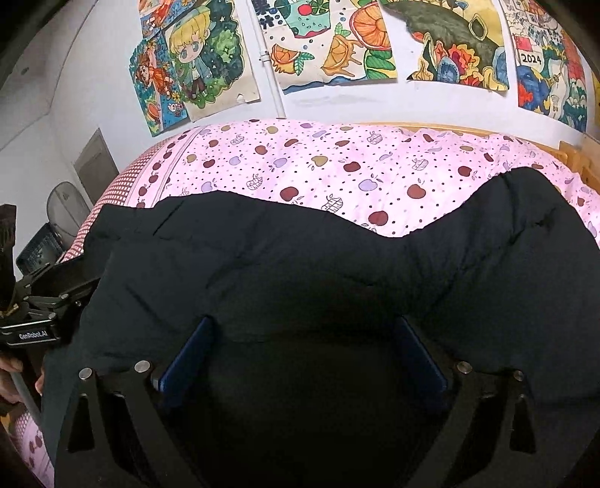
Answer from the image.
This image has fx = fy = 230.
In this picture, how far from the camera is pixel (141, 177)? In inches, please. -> 11.6 in
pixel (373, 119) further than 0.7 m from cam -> no
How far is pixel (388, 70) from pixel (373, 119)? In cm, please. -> 12.2 cm
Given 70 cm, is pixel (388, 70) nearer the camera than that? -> yes
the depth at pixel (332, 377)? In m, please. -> 0.091 m
